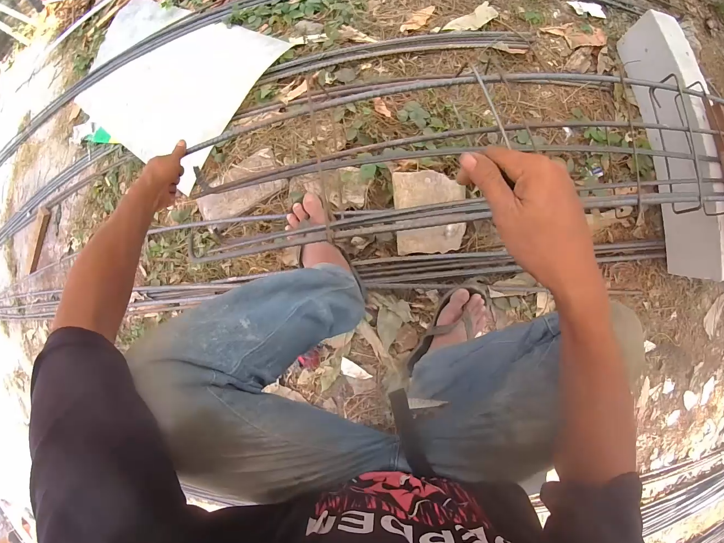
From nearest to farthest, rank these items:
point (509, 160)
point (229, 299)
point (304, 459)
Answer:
1. point (509, 160)
2. point (304, 459)
3. point (229, 299)

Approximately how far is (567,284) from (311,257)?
491 millimetres

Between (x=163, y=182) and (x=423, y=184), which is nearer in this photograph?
(x=163, y=182)

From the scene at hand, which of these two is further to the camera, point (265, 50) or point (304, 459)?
point (265, 50)

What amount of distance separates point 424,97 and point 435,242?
30.6cm

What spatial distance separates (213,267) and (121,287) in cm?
44.8

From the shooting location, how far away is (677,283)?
1.884 ft

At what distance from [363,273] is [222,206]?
1.102 feet

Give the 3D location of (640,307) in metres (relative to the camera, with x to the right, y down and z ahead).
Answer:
(0.668, 0.077, 0.607)

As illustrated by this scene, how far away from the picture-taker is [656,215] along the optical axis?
0.582m

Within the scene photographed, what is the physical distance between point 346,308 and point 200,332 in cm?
28.8

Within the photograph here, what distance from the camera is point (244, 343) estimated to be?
13.63 inches

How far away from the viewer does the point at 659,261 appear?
58.4 centimetres

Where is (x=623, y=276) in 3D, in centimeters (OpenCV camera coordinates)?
(60.0, 0.4, 60.9)

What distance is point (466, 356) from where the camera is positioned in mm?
518

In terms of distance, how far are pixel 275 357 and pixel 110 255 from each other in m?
0.222

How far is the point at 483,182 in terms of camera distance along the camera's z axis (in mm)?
248

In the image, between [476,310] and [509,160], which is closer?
[509,160]

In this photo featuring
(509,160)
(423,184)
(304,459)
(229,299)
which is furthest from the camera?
(423,184)

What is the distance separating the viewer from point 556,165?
22.1 centimetres

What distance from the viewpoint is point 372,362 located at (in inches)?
28.56

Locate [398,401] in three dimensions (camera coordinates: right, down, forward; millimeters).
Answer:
(48, 172, 424)

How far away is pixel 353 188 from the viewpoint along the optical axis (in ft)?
2.112
